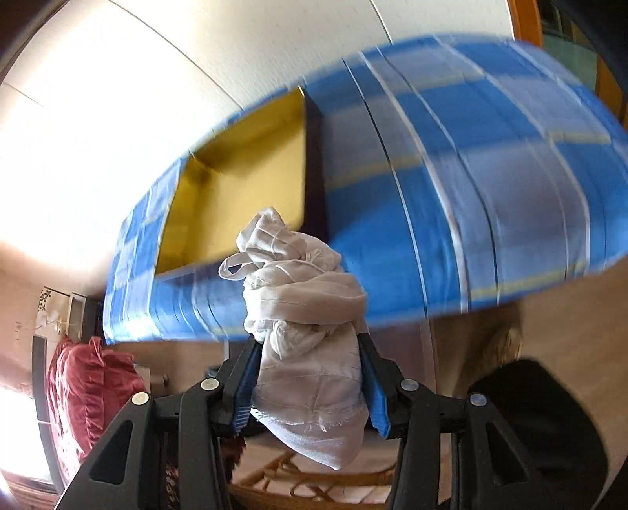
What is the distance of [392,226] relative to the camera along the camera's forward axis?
0.805 feet

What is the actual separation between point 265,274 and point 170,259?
385 mm

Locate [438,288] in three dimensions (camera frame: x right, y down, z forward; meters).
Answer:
(0.127, 0.016, 0.214)

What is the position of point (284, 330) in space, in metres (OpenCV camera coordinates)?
(-0.010, 0.024, 0.095)

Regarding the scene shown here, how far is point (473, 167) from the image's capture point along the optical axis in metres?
0.214

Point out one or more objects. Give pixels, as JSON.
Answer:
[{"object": "dark sleeve", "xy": [550, 431]}]

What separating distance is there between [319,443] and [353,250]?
203mm

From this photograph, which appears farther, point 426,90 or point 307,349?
point 426,90

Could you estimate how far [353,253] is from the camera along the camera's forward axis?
0.260 m

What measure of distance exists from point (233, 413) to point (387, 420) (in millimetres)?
50

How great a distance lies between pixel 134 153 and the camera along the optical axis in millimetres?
540

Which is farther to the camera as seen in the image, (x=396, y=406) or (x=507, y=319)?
(x=507, y=319)

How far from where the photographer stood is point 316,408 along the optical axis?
0.086 m

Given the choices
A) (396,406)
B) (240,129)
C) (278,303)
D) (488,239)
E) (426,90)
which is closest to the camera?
(396,406)

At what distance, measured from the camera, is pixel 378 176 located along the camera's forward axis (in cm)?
26.9

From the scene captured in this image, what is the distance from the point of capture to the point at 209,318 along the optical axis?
1.180 ft

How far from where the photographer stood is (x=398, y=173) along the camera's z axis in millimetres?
258

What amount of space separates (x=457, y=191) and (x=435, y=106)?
0.549 ft
